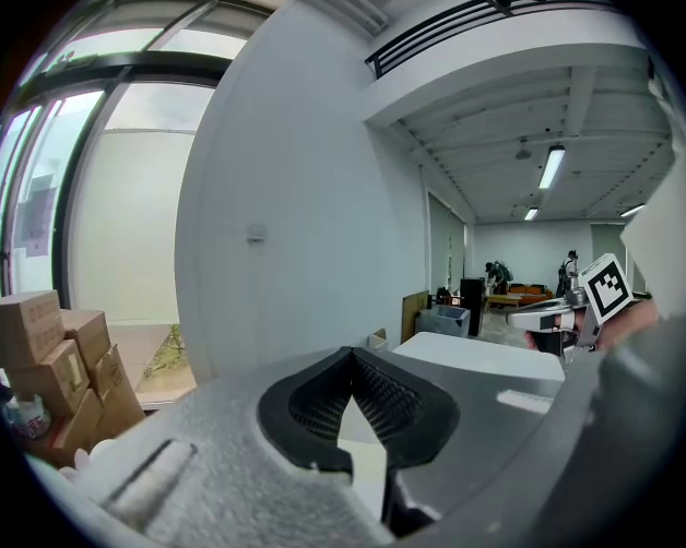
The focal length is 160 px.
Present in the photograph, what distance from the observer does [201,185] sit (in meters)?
0.56

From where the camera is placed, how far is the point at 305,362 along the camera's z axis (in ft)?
3.15

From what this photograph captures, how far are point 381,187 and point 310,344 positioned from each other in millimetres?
1384

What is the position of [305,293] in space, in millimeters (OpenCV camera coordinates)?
(-219, 111, 942)

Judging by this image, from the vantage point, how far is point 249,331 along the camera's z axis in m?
0.75

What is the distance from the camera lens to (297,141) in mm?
829

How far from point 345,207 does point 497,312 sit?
498.6cm

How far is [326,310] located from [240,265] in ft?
1.86

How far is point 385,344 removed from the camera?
1164 mm

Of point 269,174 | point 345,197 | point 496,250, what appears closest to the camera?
point 269,174

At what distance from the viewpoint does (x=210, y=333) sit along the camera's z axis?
2.058 feet

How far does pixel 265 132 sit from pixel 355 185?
703 millimetres

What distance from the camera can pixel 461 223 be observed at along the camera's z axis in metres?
3.97

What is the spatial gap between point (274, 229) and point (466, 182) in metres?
3.51

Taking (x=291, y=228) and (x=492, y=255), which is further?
(x=492, y=255)

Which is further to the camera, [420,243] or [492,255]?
[492,255]

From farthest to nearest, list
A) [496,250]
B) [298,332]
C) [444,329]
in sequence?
1. [496,250]
2. [444,329]
3. [298,332]

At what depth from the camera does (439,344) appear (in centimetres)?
59.8

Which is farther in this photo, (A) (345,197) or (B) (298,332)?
(A) (345,197)

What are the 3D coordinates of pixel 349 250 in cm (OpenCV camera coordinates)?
(4.2, -16.4, 113.9)

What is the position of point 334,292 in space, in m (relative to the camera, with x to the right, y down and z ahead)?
(-0.054, 0.119, 1.080)

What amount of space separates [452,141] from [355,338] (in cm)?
255.0

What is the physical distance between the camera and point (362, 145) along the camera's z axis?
1.17 m
